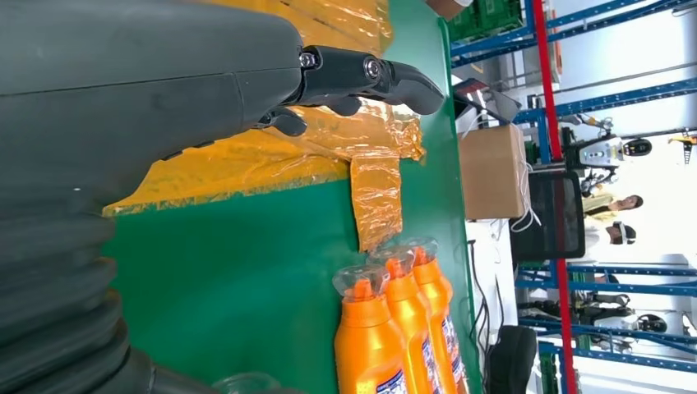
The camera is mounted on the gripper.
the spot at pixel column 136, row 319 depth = 21.8 cm
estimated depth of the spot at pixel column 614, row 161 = 244.9 cm
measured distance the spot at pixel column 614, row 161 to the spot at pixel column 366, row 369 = 283.2 cm
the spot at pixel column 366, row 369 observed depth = 32.8 cm
